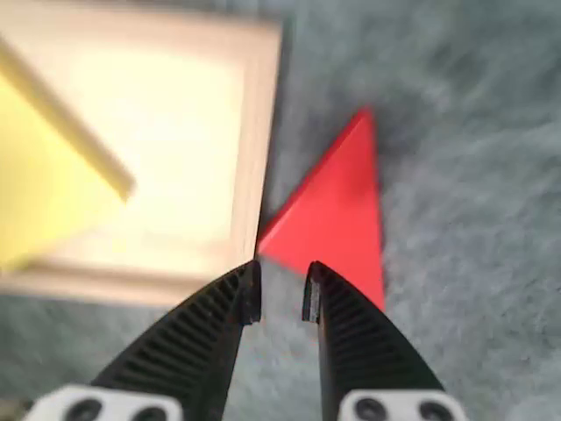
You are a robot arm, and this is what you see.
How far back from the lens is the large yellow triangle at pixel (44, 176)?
about 6.4 inches
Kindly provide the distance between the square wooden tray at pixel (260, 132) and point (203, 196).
about 1.5 inches
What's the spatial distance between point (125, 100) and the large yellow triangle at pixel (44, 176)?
about 2.0 inches
